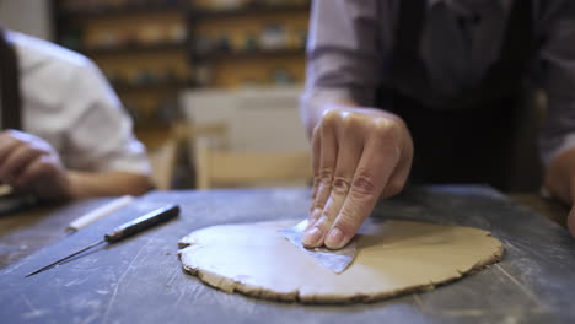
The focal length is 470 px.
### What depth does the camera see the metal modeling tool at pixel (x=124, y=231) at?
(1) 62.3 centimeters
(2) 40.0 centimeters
2

